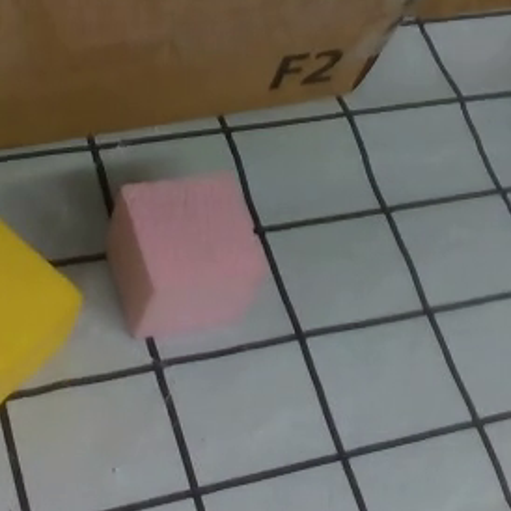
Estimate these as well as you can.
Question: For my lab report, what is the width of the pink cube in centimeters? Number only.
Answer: 4.7

